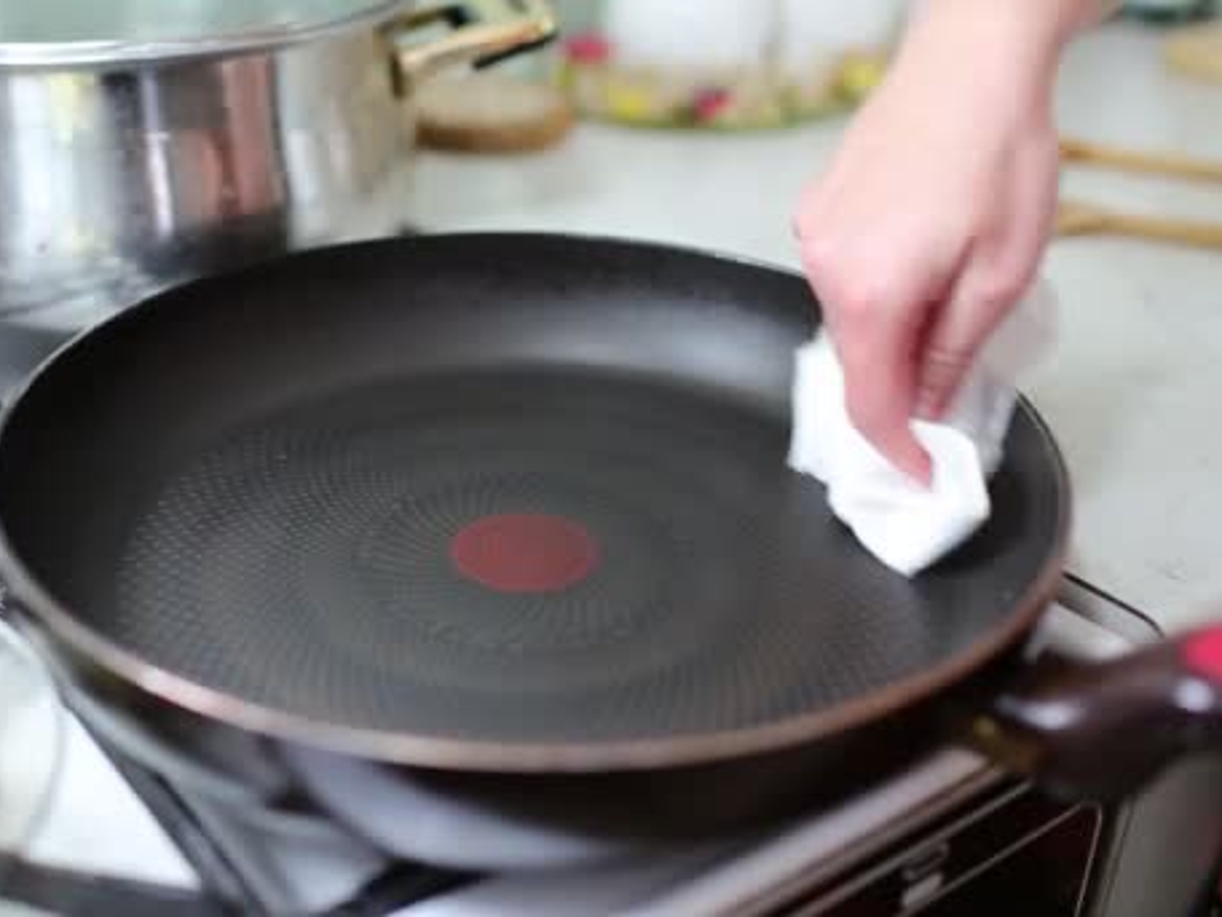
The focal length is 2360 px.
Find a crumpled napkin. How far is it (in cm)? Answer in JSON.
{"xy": [947, 443], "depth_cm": 68.7}
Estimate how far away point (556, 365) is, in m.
0.812
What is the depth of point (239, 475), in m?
0.747
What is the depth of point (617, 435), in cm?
77.5
